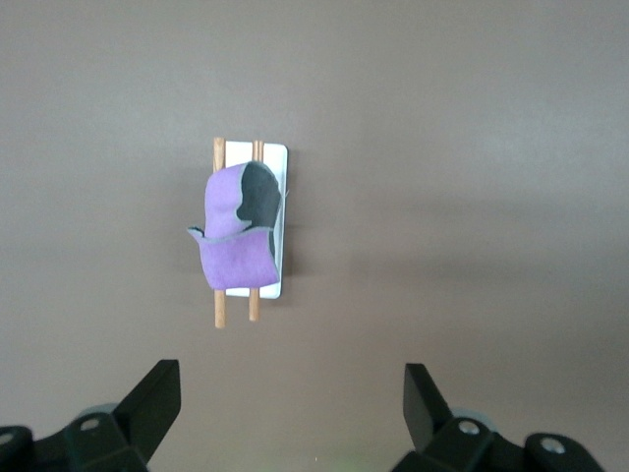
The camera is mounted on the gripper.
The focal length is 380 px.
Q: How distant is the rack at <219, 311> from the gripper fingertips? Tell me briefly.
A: That's about 354 mm.
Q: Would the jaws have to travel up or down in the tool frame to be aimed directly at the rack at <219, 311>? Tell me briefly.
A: It's down.
